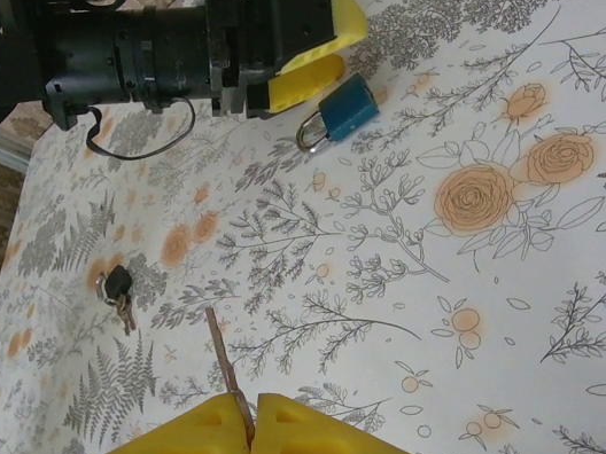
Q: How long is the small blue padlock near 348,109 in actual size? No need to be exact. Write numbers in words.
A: Seven centimetres.
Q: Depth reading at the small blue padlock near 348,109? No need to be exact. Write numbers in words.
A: Thirty centimetres.
